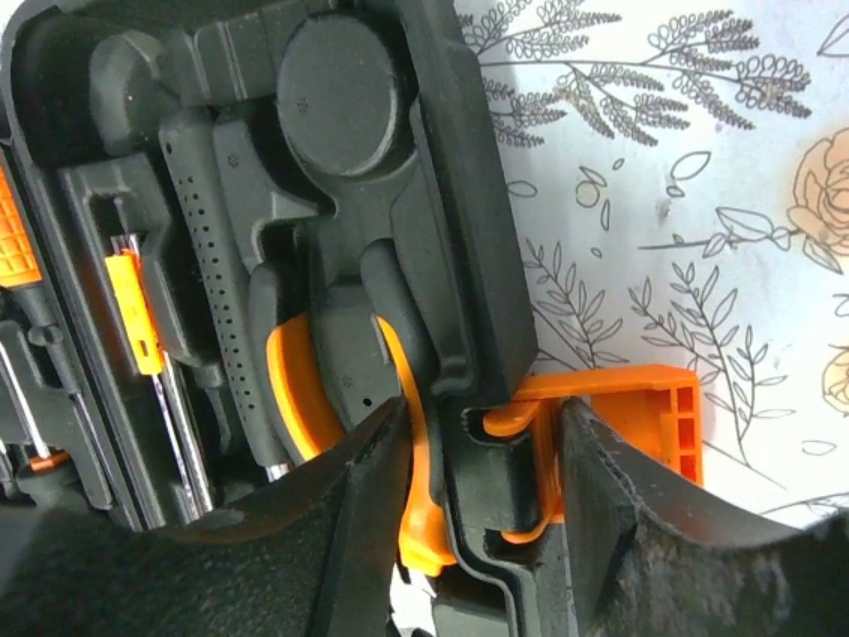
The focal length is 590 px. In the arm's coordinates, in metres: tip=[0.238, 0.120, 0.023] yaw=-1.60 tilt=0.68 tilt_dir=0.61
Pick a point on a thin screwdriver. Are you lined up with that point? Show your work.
Thin screwdriver: pixel (155, 364)
Where the gripper would land, going straight down: (482, 408)
Gap right in the picture: about -0.105 m
Gap up in the picture: about 0.000 m
Picture right, in the arm's axes = (cos(yaw), sin(yaw)) = (cos(-1.60), sin(-1.60)) = (-0.029, -1.000)
Picture up, in the arm's axes = (-sin(yaw), cos(yaw)) = (1.000, -0.029)
Move = gap right * picture right + gap up * picture up = -0.105 * (-0.029, -1.000) + 0.000 * (1.000, -0.029) = (0.003, 0.105) m
Goal = tip + move = (0.238, 0.120) + (0.003, 0.105) = (0.241, 0.225) m
Distance to move = sqrt(0.003^2 + 0.105^2) = 0.105 m
Lined up (within 0.02 m)? 0.105 >= 0.02, so no
